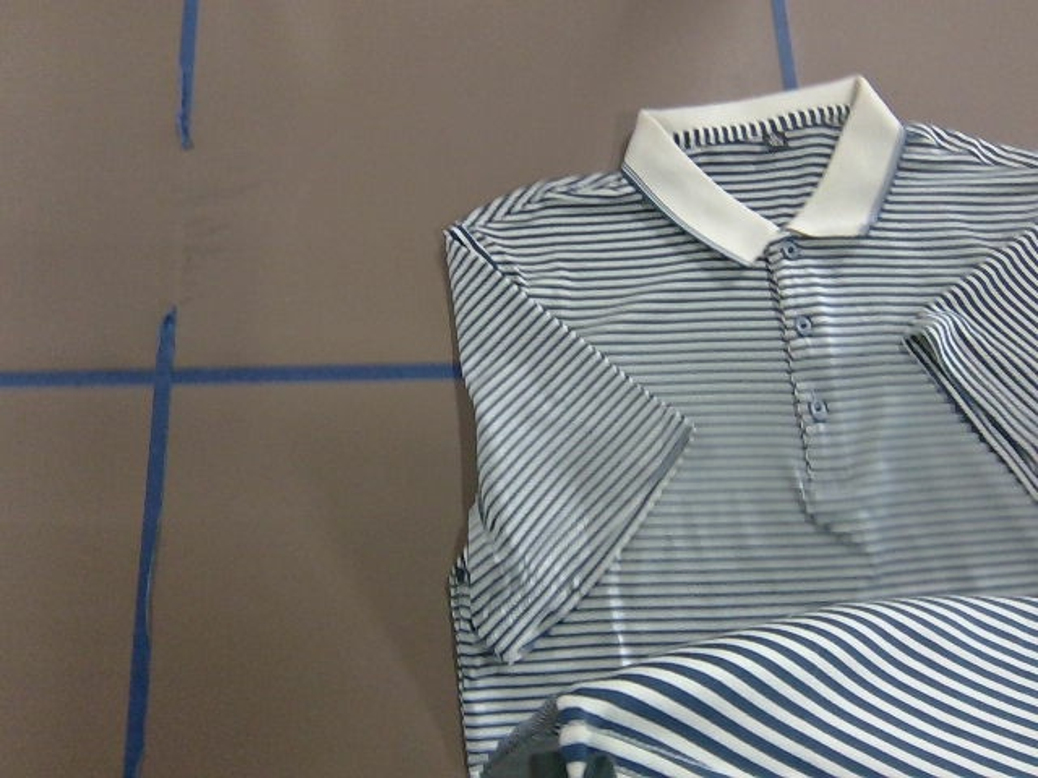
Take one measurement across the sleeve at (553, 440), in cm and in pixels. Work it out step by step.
Real size ≈ 12.4 cm
Endpoints: (477, 445), (689, 433)
Apparent size = √((689 − 477)² + (445 − 433)²) = 212 px
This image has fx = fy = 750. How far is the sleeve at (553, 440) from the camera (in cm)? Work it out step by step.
Distance = focal length × real size / apparent size = 750 × 12.4 / 212 = 43.9 cm
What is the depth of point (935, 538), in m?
0.431
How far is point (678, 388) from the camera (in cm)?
44.7
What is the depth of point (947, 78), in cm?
51.6
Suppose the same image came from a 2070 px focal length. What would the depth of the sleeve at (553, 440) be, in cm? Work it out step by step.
Distance = focal length × real size / apparent size = 2070 × 12.4 / 212 = 121.1 cm
